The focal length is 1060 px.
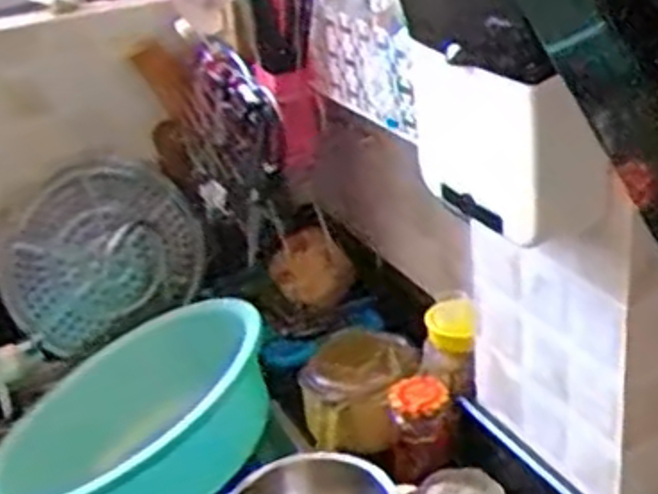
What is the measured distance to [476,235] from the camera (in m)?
1.075

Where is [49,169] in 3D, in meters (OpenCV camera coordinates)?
(-0.337, -0.094, 1.303)

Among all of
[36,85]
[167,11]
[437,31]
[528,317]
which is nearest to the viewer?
[437,31]

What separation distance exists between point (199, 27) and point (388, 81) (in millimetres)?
365

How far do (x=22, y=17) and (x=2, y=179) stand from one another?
7.93 inches

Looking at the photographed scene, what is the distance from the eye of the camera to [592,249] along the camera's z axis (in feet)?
2.979

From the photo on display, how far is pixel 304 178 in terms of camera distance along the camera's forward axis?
1.335m

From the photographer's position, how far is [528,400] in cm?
107.5

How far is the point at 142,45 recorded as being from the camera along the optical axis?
1.361 meters

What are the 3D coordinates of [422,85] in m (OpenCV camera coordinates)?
(0.091, -0.157, 1.022)

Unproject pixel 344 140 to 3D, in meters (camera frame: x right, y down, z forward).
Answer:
(0.018, -0.126, 1.261)

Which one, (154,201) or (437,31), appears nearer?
(437,31)

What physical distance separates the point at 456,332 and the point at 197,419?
0.975 feet

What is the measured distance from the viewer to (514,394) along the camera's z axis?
110.0 cm

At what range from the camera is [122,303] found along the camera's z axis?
1453 mm

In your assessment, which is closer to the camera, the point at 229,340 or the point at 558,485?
the point at 558,485

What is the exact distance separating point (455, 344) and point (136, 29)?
0.571 m

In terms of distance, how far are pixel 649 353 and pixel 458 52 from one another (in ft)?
1.052

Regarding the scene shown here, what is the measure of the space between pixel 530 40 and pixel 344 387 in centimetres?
56.8

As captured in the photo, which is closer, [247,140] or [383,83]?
[383,83]

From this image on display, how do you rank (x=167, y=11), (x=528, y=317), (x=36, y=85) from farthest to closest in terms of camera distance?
1. (x=167, y=11)
2. (x=36, y=85)
3. (x=528, y=317)

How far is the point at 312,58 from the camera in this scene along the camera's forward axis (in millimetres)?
1168

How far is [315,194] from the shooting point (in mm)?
1355
